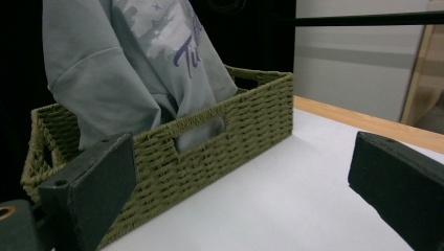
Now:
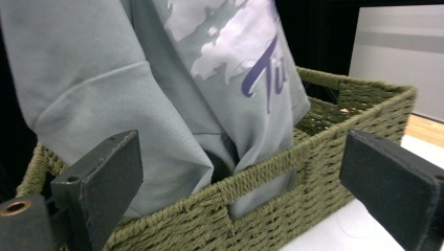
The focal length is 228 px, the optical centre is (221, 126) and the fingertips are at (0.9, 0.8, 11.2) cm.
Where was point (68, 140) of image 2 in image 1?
[74, 94]
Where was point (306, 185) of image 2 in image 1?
[226, 133]
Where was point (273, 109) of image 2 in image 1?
[194, 76]
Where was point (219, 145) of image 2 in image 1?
[166, 101]
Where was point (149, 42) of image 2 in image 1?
[123, 39]
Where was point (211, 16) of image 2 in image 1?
[155, 24]
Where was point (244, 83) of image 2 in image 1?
[174, 59]
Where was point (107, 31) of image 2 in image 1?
[100, 31]
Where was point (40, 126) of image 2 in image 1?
[57, 85]
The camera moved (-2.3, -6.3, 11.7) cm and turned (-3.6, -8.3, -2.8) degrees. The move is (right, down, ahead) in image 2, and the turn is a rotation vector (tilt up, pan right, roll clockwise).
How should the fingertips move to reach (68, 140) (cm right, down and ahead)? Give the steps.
In image 1: (74, 94)
Lens distortion: small
With the camera's turn undone = (74, 94) rotated by (3.6, 8.3, 2.8) degrees = (118, 76)
Parallax in y = 76 - 140 = -64 px
Pixels from centre = 76 - 126 = -50 px
Depth = (focal length * move down - pixels from centre * move ahead) / parallax = (228 * (-6.3) - (-50) * 11.7) / (-64) = (-1436.4 - (-585)) / (-64) = -851.4 / (-64) = 13.3 cm
Right of the camera = (x - centre x) * depth / focal length = (68 - 221) * 13.3 / 228 = -8.9 cm
Down from the camera = (y - centre y) * depth / focal length = (140 - 126) * 13.3 / 228 = 0.8 cm
From the fingertips = (right, down, depth) - fingertips = (-8.9, 0.8, 13.3) - (0.9, 0.8, 11.2) = (-9.8, 0.0, 2.1) cm
Would closing now pinch that exact spot? no
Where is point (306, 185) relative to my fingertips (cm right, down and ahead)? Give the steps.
In image 1: (226, 133)
Lens distortion: small
With the camera's turn undone = (226, 133) rotated by (3.6, 8.3, 2.8) degrees = (259, 120)
Parallax in y = 120 - 185 = -65 px
Pixels from centre = 120 - 126 = -6 px
Depth = (focal length * move down - pixels from centre * move ahead) / parallax = (228 * (-6.3) - (-6) * 11.7) / (-65) = (-1436.4 - (-70.2)) / (-65) = -1366.2 / (-65) = 21.0 cm
Right of the camera = (x - centre x) * depth / focal length = (306 - 221) * 21.0 / 228 = 7.8 cm
Down from the camera = (y - centre y) * depth / focal length = (185 - 126) * 21.0 / 228 = 5.4 cm
From the fingertips = (right, down, depth) - fingertips = (7.8, 5.4, 21.0) - (0.9, 0.8, 11.2) = (6.9, 4.6, 9.8) cm
Would closing now pinch that exact spot? no
